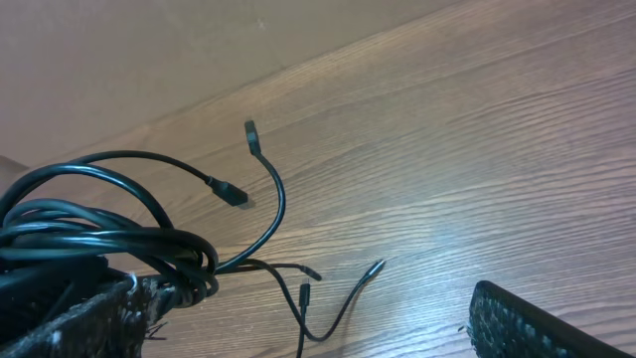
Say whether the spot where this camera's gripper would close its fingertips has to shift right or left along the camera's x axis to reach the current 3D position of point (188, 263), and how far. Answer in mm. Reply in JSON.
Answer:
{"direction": "left", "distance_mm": 54}

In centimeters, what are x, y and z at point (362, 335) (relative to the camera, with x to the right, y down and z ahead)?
(6.0, 20.0, 40.6)

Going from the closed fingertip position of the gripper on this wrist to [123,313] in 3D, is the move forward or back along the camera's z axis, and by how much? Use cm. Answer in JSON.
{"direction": "back", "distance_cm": 1.7}

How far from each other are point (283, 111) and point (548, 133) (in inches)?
17.25

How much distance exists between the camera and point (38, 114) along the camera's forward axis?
0.755 m

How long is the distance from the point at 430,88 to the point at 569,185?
0.811 feet

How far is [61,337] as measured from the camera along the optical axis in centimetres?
6.1

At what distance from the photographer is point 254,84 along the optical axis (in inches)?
28.15

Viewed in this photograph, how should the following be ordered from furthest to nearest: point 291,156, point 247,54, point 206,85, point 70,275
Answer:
1. point 206,85
2. point 247,54
3. point 291,156
4. point 70,275

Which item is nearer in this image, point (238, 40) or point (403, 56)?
point (403, 56)

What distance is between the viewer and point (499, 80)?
0.500 meters

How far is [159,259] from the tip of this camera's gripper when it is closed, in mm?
74

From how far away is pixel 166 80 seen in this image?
70.4 centimetres

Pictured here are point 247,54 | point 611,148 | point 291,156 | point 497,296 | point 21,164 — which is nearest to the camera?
point 497,296

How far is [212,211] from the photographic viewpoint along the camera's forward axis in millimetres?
591

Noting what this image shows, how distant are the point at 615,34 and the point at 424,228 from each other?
0.401m

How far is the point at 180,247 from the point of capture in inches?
5.16

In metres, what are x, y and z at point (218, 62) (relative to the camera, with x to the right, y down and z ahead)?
(-0.204, -0.242, 0.678)

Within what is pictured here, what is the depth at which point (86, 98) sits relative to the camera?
2.386 feet

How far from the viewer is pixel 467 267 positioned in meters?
0.398

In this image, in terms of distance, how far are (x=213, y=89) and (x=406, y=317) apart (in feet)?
2.015

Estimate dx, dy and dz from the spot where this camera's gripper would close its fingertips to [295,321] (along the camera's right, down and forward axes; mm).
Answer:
(-26, 165, 349)

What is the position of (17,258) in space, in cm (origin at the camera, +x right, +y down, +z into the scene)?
(-12.7, 3.5, 13.6)

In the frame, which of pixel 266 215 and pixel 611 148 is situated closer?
pixel 611 148

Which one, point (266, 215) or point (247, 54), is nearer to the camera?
point (266, 215)

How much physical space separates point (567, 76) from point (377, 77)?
28.7 cm

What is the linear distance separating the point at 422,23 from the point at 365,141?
10.90 inches
